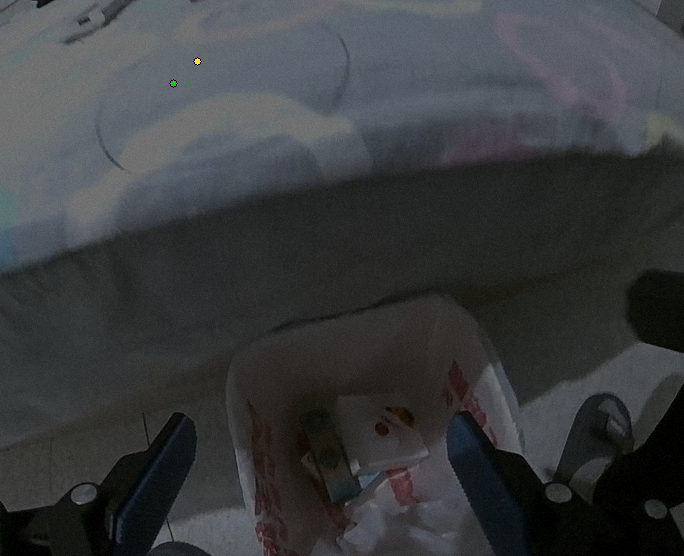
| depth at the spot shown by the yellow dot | 13.8 cm |
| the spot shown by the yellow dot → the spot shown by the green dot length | 1.9 cm |
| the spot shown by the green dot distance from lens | 12.9 cm |
